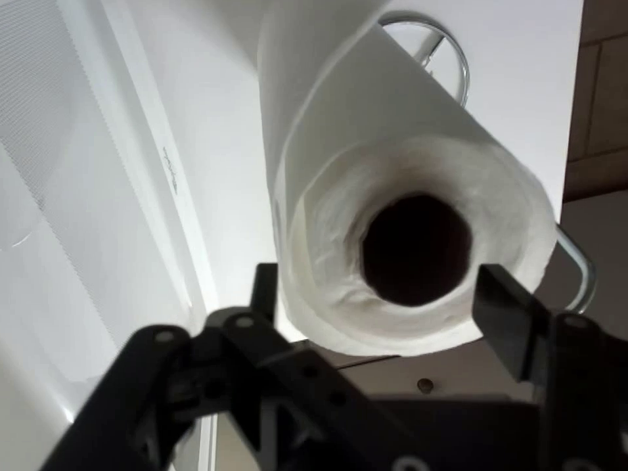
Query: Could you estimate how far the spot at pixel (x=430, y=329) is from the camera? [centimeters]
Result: The camera is 18.4 centimeters from the spot at pixel (x=430, y=329).
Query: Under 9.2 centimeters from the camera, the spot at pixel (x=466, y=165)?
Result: no
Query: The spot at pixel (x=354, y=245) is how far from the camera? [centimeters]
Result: Close to 17.3 centimeters.
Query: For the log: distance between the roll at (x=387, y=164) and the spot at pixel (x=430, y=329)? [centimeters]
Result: Around 6.6 centimeters, point to point.
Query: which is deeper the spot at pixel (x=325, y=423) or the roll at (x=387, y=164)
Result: The roll at (x=387, y=164) is deeper.
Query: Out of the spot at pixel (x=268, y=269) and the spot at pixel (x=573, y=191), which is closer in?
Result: The spot at pixel (x=268, y=269) is closer.
